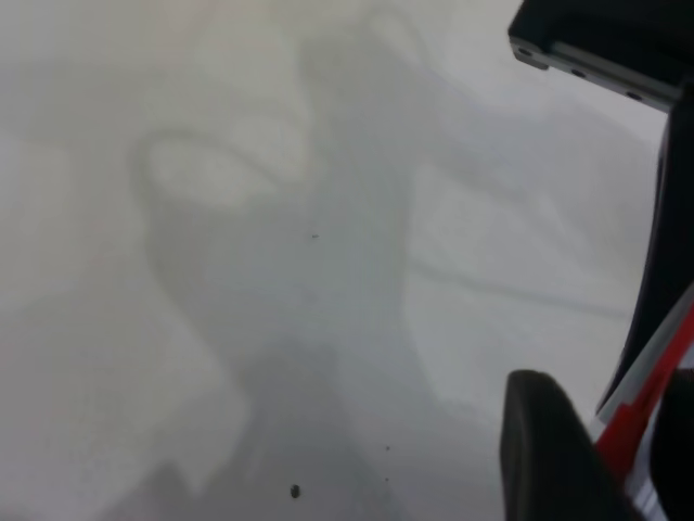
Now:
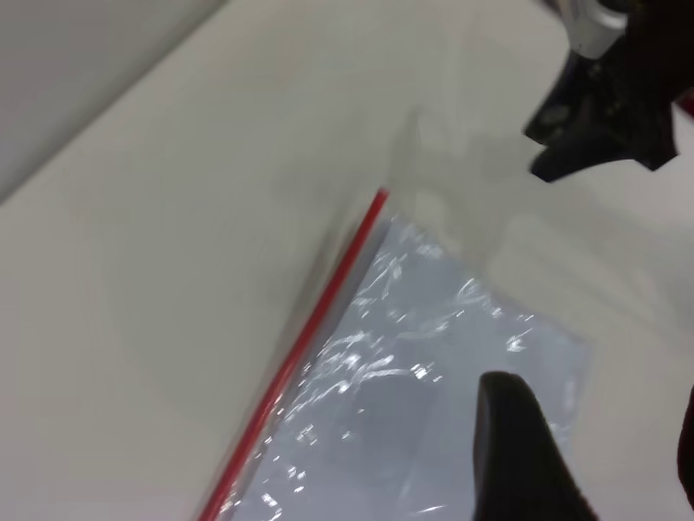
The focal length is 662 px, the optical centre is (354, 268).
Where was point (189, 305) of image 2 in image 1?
out of view
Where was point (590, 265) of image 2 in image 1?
[510, 120]
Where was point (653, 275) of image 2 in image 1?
[582, 132]
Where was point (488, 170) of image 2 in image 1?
out of view
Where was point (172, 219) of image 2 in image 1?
out of view
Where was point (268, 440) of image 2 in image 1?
out of view
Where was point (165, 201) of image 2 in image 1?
out of view
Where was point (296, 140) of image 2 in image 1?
out of view
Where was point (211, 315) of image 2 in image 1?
out of view
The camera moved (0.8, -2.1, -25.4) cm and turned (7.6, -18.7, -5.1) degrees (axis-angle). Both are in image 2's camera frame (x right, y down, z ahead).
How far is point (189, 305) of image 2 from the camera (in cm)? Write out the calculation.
In image 1: out of view, so can't triangulate
Depth by eye ≈ 47.3 cm
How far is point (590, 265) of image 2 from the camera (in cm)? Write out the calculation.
In image 1: (510, 120)
Lens distortion: small
Without the rotation = (510, 120) rotated by (-7.6, 18.7, 5.1) degrees = (772, 222)
Shift in x = 772 − 590 = 182 px
Pixels from centre = 772 − 354 = 418 px
Depth = (focal length × move right − pixels from centre × move ahead) ÷ shift = (662 × 0.8 − 418 × (-25.4)) ÷ 182 = (529.6 − (-10617.2)) ÷ 182 = 11146.8 ÷ 182 = 61.2 cm
